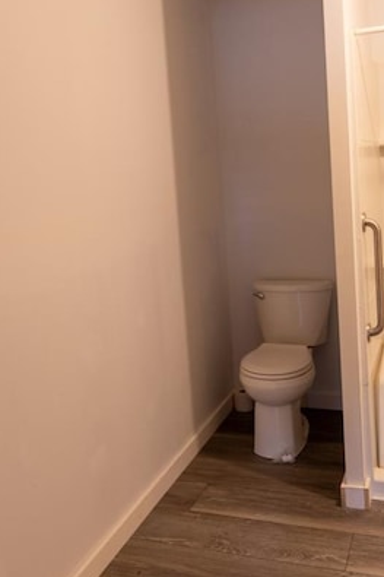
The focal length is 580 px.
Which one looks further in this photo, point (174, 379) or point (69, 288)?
point (174, 379)

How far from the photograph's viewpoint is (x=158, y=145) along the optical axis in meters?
2.66

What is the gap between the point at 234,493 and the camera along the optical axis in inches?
106

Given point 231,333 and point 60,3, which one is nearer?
point 60,3

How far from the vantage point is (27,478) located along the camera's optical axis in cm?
186

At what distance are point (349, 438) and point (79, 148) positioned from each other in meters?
1.60

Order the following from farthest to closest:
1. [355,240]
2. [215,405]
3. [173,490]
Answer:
[215,405], [173,490], [355,240]

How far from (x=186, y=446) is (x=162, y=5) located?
214 cm

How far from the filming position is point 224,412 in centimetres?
346

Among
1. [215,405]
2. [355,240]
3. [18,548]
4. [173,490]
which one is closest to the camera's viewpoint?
[18,548]

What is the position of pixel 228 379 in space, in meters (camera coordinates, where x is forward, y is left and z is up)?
(3.54, -0.23, -0.52)

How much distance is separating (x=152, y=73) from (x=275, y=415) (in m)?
1.73

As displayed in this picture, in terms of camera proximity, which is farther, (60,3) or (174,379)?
(174,379)

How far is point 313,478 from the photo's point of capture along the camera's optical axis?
9.05 feet

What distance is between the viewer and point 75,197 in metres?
2.06

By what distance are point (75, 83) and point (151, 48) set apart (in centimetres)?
69

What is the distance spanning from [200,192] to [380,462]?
1.61 m

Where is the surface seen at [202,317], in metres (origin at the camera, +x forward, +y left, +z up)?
(3.17, -0.07, -0.14)

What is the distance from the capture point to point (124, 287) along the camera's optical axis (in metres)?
2.39

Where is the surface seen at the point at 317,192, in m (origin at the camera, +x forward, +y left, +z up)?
(3.27, -0.73, 0.56)

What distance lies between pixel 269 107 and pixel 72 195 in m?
1.64

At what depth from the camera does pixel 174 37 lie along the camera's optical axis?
2814mm

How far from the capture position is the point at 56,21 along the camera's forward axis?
1.93 meters
